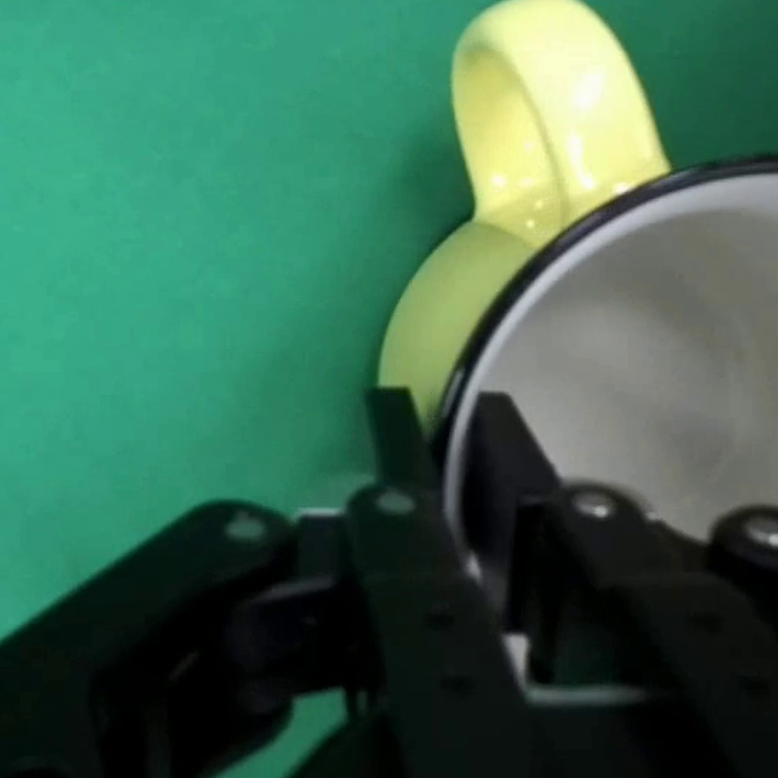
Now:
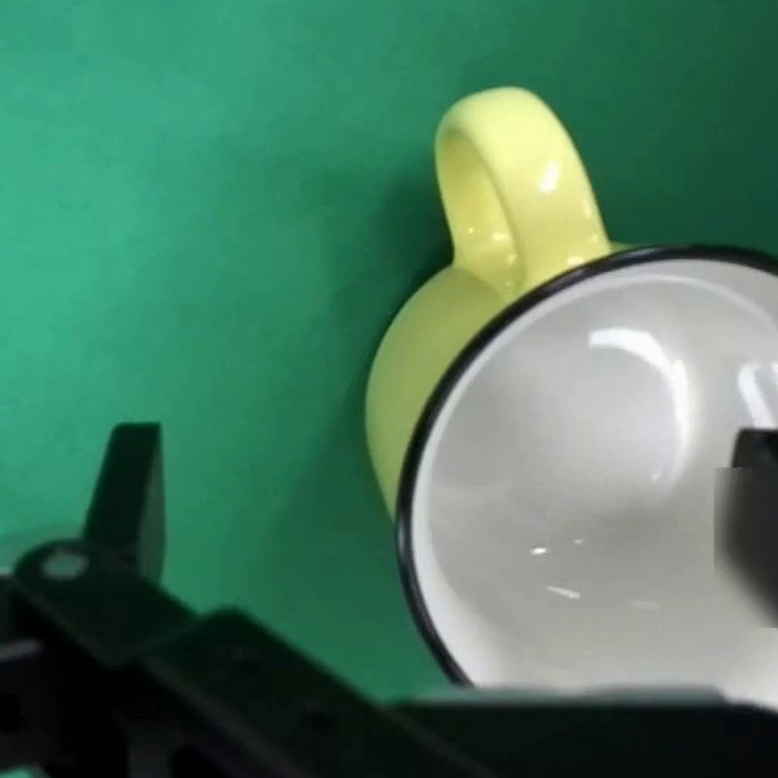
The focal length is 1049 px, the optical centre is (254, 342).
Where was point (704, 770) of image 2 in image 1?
on the gripper
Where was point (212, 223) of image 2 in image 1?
[191, 169]
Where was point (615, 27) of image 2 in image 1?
out of view
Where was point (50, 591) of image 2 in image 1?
on the gripper
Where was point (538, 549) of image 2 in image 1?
hidden
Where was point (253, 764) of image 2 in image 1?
on the gripper
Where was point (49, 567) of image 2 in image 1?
on the gripper
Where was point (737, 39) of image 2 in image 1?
out of view
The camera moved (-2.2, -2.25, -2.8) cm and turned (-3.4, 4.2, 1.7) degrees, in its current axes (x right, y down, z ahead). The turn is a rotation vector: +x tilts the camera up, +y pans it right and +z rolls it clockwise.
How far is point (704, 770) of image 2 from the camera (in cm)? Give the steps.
Match in image 1: it moves with the camera, so can't triangulate
Estimated depth ≈ 8.7 cm
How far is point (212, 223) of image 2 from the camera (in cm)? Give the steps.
Match in image 1: (191, 169)
Lens distortion: small
Corrected for the turn = (191, 169) rotated by (3.4, -4.2, -1.7) degrees = (106, 106)
Parallax in y = 106 - 223 = -117 px
Pixels from centre = 106 - 342 = -236 px
Depth = (focal length * move down - pixels from centre * move ahead) / parallax = (1049 * (-2.25) - (-236) * (-2.8)) / (-117) = (-2360.25 - 660.8) / (-117) = -3021.05 / (-117) = 25.8 cm
